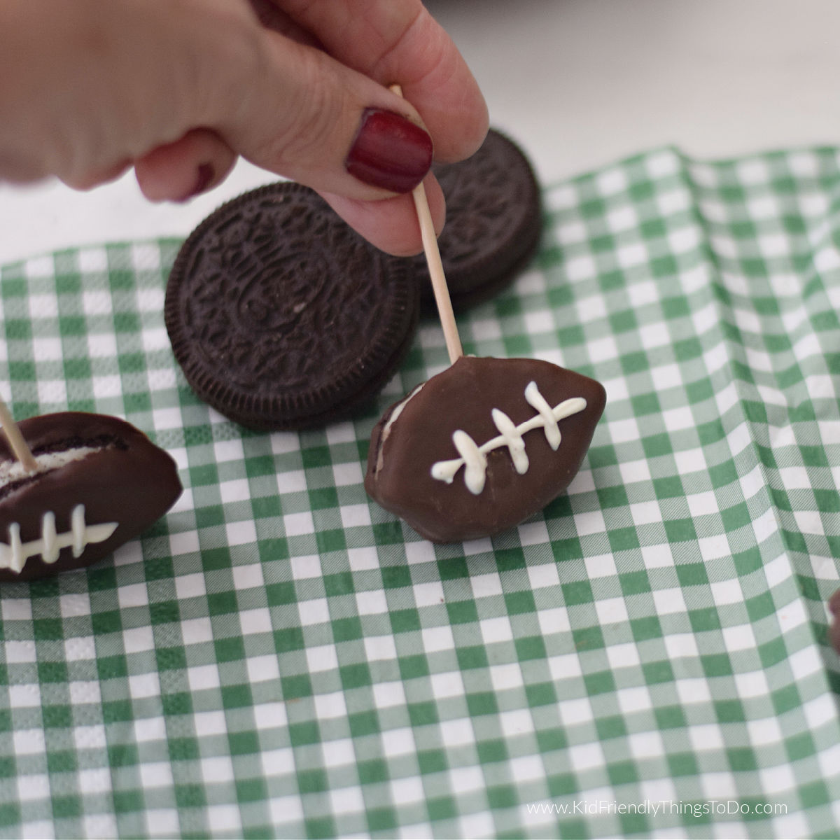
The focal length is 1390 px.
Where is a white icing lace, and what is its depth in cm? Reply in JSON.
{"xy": [505, 439], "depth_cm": 23.1}
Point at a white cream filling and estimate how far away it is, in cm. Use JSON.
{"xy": [391, 423], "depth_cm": 23.5}
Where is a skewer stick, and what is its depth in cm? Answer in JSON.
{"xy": [435, 266], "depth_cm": 24.1}
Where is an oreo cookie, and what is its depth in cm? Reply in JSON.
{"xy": [285, 310], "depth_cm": 25.1}
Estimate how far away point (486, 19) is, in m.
0.31
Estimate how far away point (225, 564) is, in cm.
24.5
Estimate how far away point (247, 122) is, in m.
0.20
